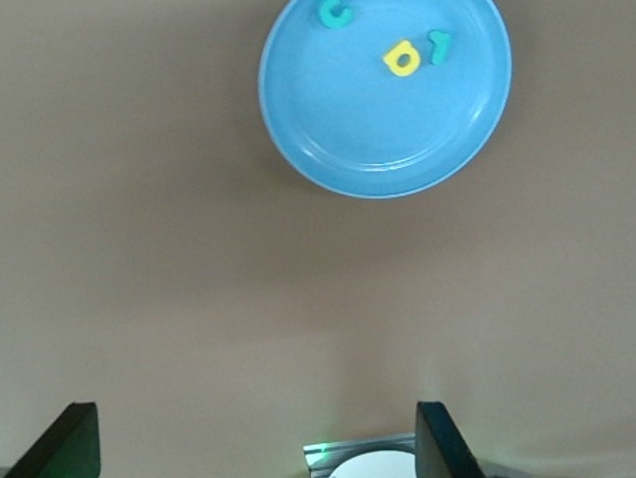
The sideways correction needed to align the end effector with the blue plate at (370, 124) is seven centimetres right.
